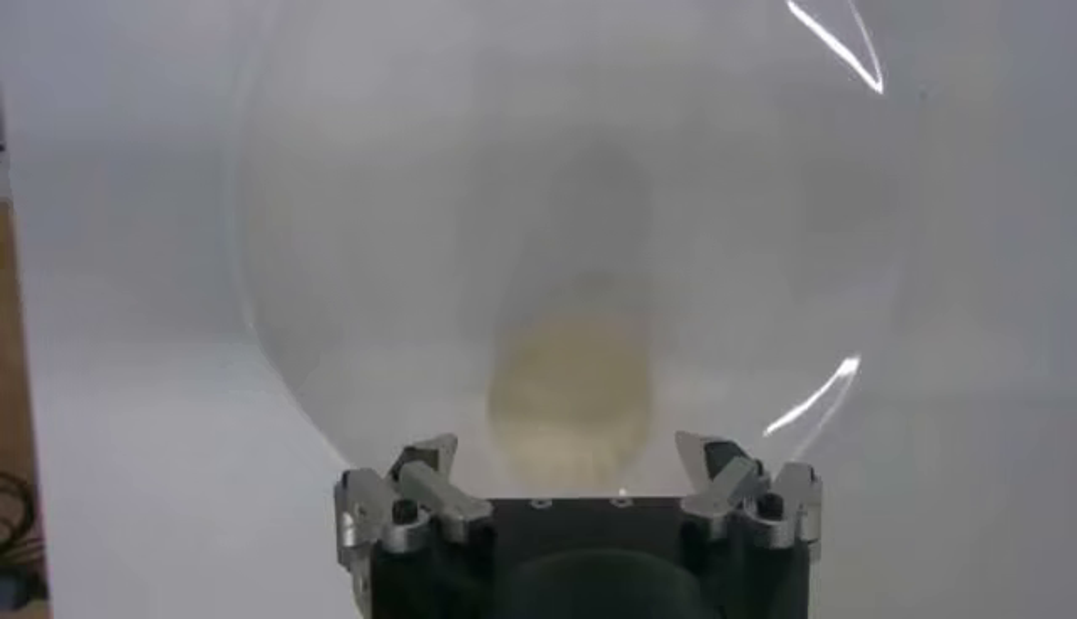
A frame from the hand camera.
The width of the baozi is 82 millimeters.
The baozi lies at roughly 277 millimeters from the camera.
